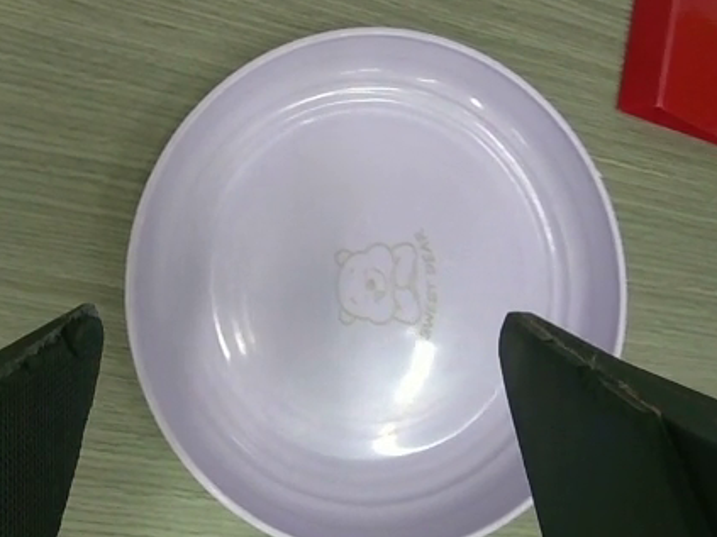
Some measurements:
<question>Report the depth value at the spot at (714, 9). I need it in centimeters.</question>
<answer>32.0cm</answer>
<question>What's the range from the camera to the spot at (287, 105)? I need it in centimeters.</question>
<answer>25.2cm</answer>
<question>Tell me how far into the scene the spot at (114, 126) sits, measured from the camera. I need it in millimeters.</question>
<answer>243mm</answer>
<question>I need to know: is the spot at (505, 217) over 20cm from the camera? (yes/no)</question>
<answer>yes</answer>
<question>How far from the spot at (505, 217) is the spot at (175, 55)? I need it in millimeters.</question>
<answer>150mm</answer>
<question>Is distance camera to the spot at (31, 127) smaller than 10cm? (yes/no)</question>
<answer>no</answer>
